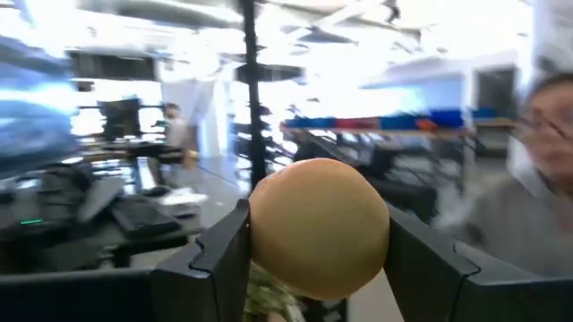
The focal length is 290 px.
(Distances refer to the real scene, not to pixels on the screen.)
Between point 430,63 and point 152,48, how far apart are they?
3.592 m

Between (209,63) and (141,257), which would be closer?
(141,257)

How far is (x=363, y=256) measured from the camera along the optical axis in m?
0.084

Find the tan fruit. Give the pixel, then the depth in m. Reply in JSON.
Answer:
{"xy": [320, 227], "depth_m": 0.083}

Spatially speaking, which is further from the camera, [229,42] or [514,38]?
[229,42]

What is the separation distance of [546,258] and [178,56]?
4181 millimetres

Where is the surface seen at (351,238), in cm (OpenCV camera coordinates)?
(1.8, 2.1, 8.3)

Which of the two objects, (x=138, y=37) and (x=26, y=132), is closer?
(x=26, y=132)

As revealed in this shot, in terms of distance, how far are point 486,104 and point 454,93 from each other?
0.368 m

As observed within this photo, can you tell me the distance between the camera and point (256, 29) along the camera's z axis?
1.819 ft

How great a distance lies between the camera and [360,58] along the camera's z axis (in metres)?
4.029

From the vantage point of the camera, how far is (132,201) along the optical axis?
1081 mm

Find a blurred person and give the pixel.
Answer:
(528, 180)

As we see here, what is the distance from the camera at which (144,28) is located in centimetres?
367.1

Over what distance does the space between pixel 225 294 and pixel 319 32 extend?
178.57 inches

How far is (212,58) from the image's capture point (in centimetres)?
401.8

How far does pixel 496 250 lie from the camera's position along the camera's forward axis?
624mm

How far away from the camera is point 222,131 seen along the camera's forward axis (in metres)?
4.219

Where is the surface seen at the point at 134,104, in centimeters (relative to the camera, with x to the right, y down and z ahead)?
(-177.3, -68.8, 331.5)
